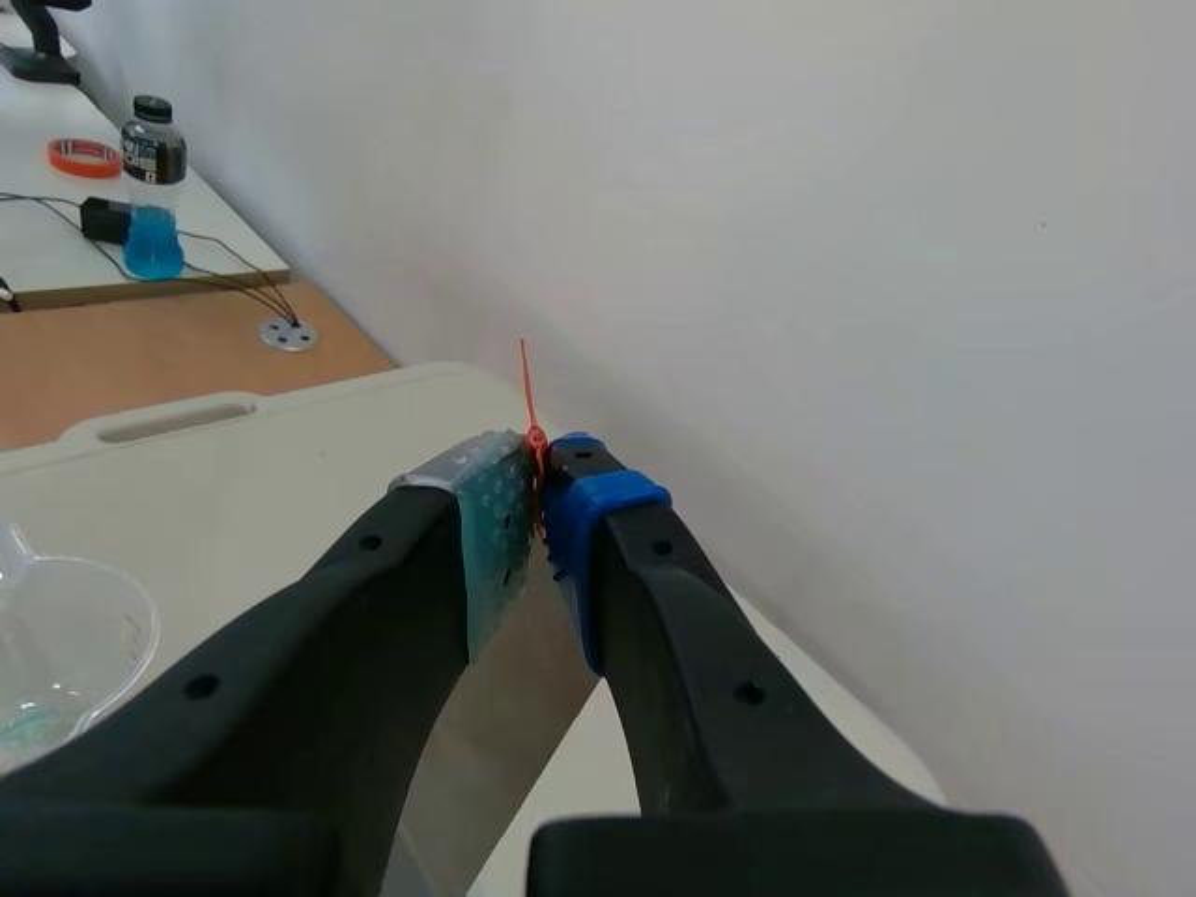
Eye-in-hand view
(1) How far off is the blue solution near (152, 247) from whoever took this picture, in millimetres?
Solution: about 940 millimetres
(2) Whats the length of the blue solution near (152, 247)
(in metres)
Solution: about 0.093 metres
